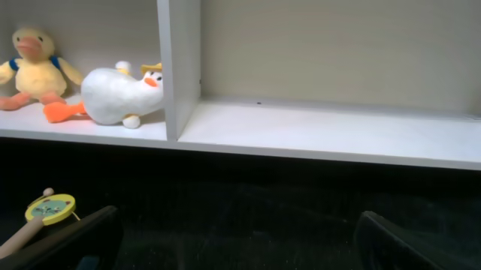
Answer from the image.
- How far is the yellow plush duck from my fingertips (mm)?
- approximately 431 mm
